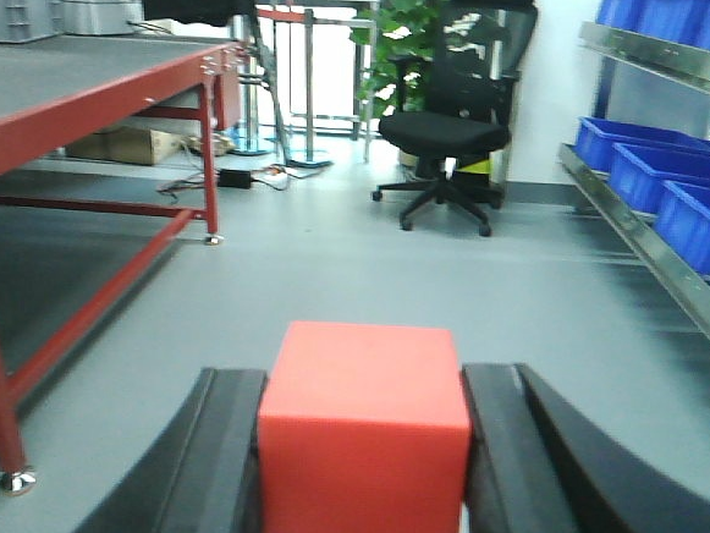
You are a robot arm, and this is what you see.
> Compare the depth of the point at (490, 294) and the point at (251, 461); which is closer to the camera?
the point at (251, 461)
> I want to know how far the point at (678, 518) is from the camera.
about 0.07 m
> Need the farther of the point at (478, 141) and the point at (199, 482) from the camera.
the point at (478, 141)
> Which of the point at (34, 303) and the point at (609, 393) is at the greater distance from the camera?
the point at (34, 303)
